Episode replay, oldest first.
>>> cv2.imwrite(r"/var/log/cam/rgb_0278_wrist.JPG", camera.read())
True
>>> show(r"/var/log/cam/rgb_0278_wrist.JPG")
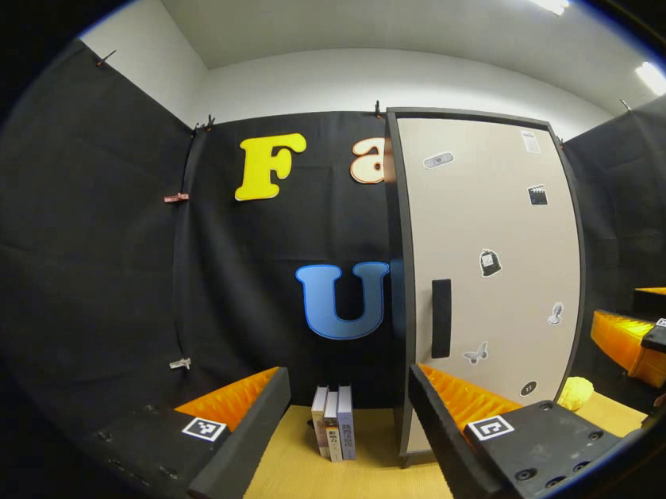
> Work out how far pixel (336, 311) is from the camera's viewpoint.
Approximately 87.0 centimeters.
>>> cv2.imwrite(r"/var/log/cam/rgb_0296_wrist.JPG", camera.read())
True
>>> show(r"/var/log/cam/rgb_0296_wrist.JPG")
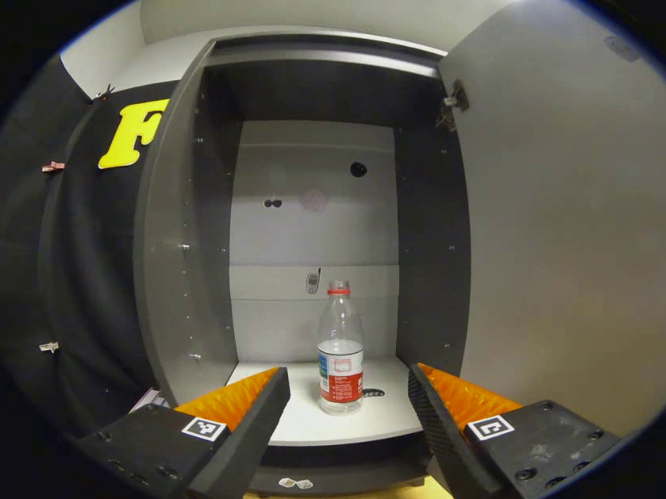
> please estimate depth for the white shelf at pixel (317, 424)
Approximately 28.2 centimeters.
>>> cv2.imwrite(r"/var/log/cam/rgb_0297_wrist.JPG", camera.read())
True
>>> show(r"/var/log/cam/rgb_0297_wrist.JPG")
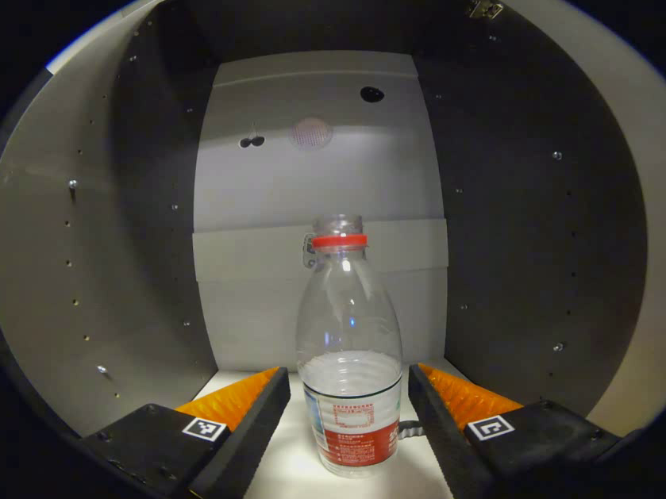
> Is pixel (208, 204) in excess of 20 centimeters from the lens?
Yep.
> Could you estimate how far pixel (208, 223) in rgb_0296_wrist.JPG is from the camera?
Approximately 37.8 centimeters.
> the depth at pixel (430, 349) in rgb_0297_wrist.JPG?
Approximately 34.7 centimeters.
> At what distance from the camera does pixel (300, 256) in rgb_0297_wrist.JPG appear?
Approximately 32.9 centimeters.
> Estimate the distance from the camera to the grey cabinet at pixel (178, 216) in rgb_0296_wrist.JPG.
Approximately 26.8 centimeters.
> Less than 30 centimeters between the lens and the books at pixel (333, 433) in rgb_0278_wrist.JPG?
Nope.
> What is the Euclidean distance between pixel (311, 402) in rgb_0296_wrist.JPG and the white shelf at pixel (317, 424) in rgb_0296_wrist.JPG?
Approximately 6.7 centimeters.
